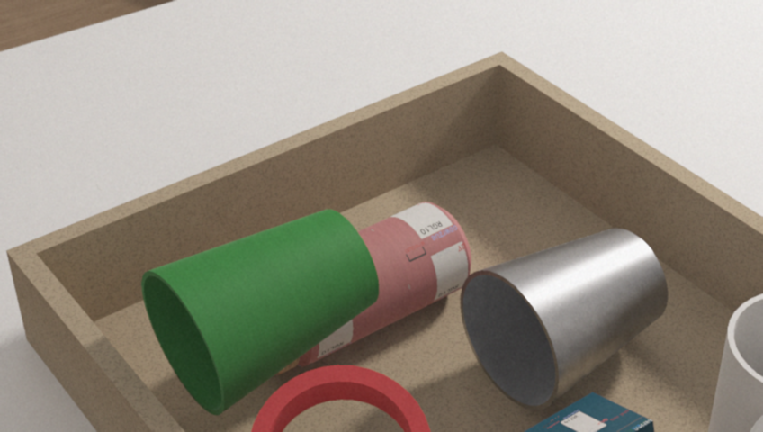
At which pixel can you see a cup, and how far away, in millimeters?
[257,304], 734 millimeters

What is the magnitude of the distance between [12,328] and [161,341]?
0.512 feet

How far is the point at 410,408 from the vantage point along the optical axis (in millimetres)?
704

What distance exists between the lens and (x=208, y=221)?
0.914m

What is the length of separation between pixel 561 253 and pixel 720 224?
0.126m

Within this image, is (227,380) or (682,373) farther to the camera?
(682,373)

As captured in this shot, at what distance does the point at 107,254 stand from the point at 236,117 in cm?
25.1

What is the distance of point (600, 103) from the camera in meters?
1.104

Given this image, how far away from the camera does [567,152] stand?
3.223 ft

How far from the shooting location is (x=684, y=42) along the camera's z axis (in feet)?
3.871

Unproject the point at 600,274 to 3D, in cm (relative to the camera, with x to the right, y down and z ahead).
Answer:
(13.0, 3.5, 80.5)

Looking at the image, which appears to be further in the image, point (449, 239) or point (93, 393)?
point (449, 239)

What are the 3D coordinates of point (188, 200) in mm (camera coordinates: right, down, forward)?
(-127, -10, 894)

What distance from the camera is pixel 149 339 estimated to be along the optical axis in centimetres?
88.2

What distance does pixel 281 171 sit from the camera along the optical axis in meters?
0.931

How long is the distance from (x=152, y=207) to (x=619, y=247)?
0.298 meters

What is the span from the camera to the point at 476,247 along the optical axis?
3.131ft

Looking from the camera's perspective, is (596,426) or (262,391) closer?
(596,426)
